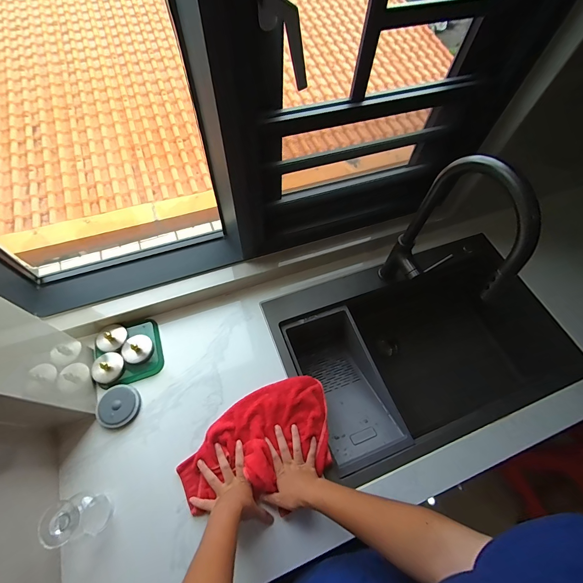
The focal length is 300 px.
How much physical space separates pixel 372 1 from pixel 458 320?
2.680 ft

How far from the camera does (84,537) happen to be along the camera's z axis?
564mm

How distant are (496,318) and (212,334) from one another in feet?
2.762

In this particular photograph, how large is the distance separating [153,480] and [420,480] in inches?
22.01

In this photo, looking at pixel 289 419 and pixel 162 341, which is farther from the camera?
pixel 162 341

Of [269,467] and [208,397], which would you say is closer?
[269,467]

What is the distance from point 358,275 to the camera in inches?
33.81

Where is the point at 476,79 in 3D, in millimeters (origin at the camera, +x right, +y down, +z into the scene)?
(381, -436, 620)

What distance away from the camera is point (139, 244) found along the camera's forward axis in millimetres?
827

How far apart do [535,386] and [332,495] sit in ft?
2.401

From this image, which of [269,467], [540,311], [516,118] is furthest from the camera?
[540,311]

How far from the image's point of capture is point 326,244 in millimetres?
864

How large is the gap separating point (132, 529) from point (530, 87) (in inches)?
46.58

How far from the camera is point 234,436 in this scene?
648 mm

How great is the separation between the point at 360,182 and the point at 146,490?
86.7 centimetres

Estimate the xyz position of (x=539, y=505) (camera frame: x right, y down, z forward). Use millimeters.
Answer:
(1037, 893, 1260)

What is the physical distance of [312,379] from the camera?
72.2 cm

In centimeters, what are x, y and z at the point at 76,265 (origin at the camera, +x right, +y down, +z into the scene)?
(-55.4, -6.7, 77.7)

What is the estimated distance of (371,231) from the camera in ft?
2.901

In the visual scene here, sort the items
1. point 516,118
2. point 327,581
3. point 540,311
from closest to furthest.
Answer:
point 327,581, point 516,118, point 540,311

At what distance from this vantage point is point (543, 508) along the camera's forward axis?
4.122 feet

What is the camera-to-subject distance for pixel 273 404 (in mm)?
679
